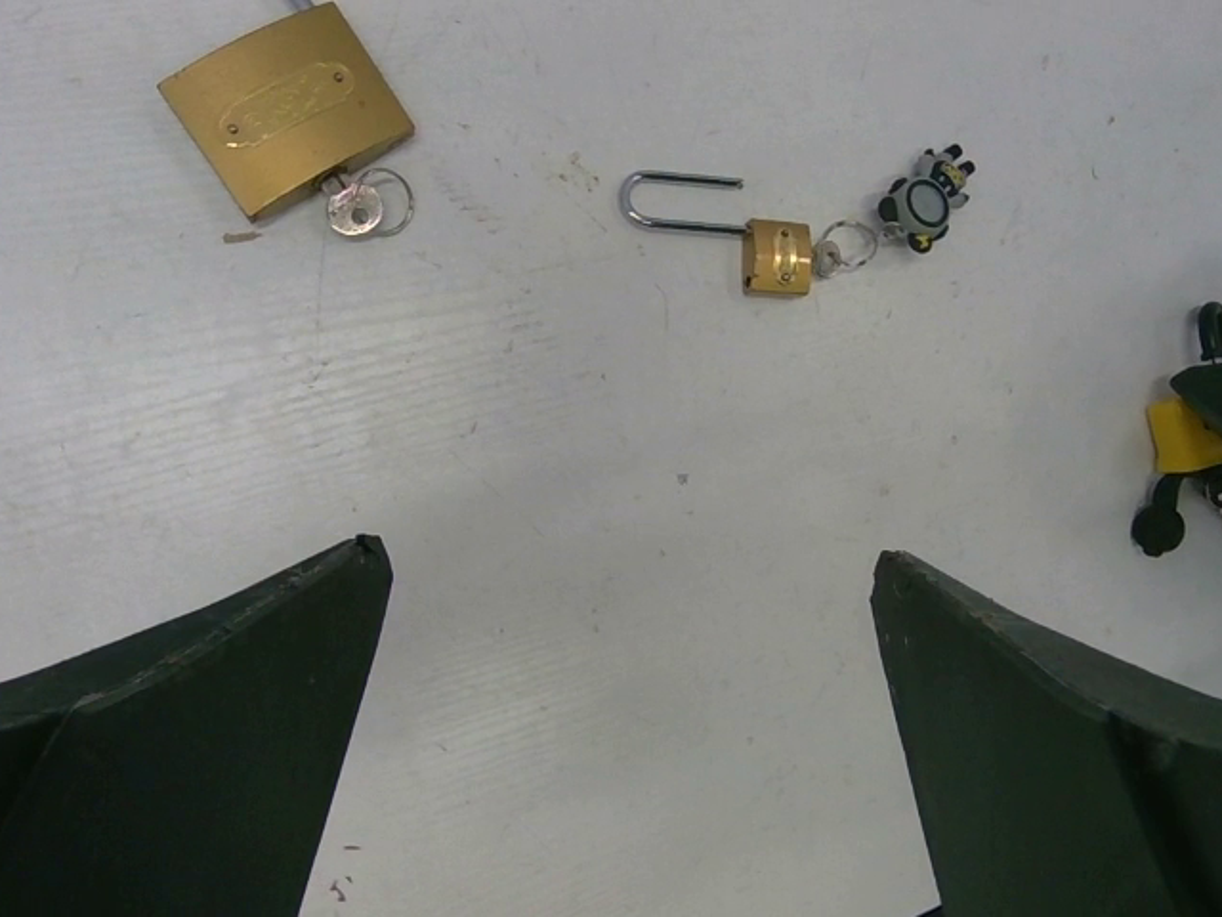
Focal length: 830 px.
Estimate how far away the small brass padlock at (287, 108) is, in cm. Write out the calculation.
Real span: about 6.4 cm
Endpoints: (207, 156), (370, 61)
Apparent span = sqrt((370 - 207)^2 + (156 - 61)^2) = 189 px
Depth = focal length * real span / apparent span = 830 * 6.4 / 189 = 28.1 cm
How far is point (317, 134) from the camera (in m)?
0.281
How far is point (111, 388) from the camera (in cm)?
27.8
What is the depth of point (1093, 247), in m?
0.398
